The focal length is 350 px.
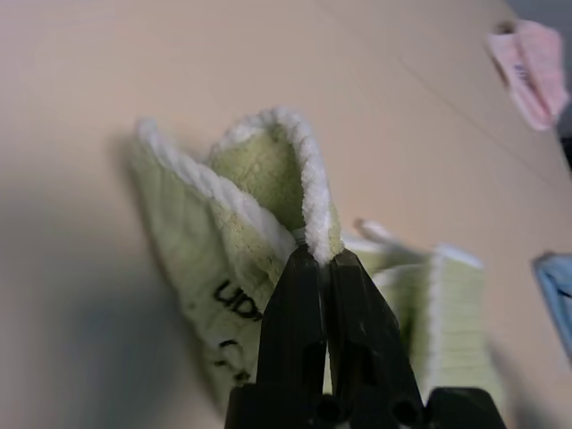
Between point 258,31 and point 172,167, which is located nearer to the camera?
point 172,167

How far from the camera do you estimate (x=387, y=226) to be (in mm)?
305

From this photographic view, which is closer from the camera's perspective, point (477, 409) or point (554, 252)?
point (477, 409)

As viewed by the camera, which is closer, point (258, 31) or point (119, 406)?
point (119, 406)

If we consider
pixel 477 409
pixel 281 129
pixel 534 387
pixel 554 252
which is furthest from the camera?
pixel 554 252

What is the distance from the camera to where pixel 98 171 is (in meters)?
0.175

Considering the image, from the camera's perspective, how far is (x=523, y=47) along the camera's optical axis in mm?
712

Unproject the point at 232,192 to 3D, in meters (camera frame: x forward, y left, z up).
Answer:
(0.129, 0.019, 0.010)

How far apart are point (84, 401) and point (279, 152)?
5.11 inches

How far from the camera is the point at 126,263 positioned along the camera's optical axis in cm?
17.0

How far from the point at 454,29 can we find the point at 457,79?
0.436 feet

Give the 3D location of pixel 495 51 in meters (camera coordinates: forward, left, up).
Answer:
(0.681, -0.412, 0.330)

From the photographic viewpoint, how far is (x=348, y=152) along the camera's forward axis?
305mm

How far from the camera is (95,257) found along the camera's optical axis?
0.530 feet

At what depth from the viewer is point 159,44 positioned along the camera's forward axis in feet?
0.732

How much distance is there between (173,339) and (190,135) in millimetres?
118

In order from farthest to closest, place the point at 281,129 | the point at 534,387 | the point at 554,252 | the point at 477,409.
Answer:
the point at 554,252
the point at 534,387
the point at 281,129
the point at 477,409

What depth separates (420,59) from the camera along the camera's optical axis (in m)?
0.464

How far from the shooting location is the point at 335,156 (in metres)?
0.292

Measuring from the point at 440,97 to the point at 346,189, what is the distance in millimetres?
273

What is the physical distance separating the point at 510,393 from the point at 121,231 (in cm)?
38.7

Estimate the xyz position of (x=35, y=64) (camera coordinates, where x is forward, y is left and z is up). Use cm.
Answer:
(17.5, 12.5, 7.8)
